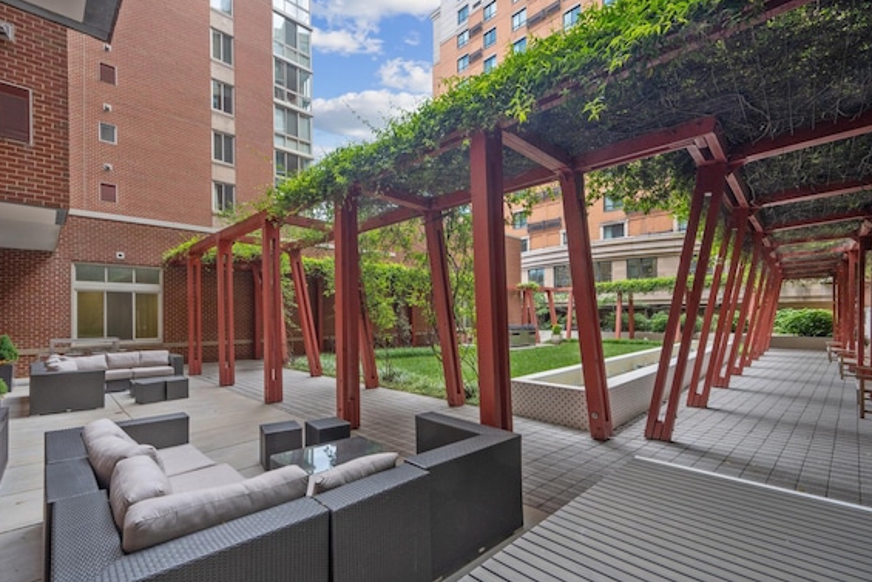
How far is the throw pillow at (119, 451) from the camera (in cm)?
224.8
